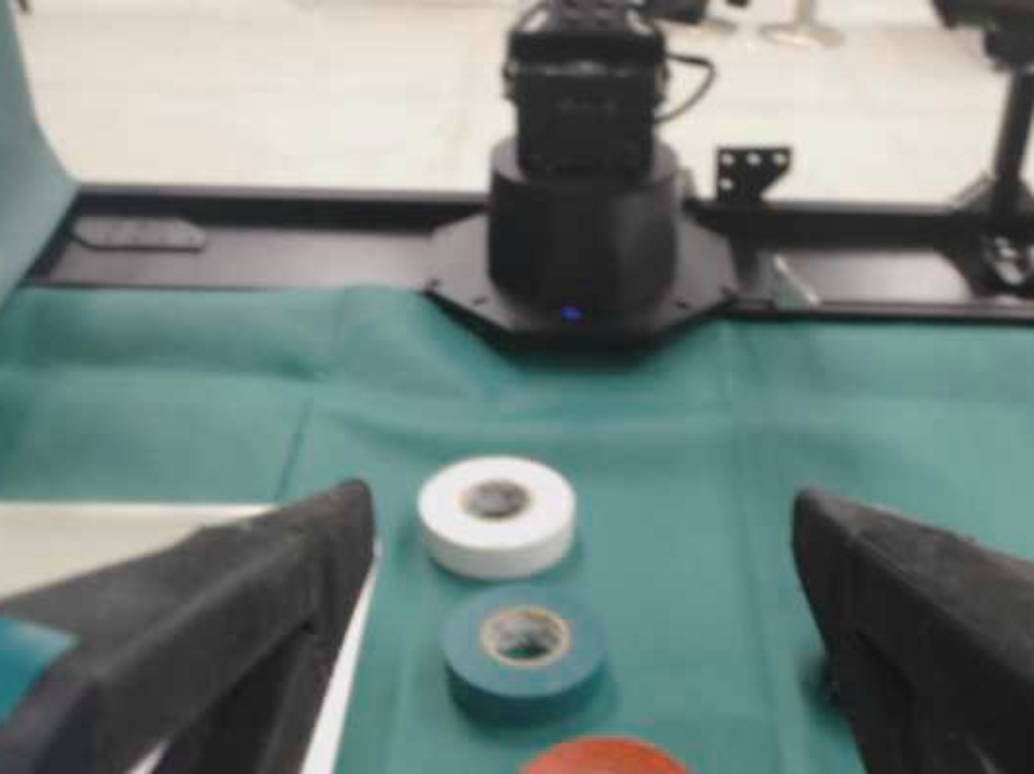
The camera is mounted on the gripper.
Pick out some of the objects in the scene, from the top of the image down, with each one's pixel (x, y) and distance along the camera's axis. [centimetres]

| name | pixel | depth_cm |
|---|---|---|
| small black object | [744, 175] | 97.0 |
| small black object | [97, 233] | 90.9 |
| white tape roll | [488, 517] | 62.9 |
| teal tape roll | [519, 653] | 54.7 |

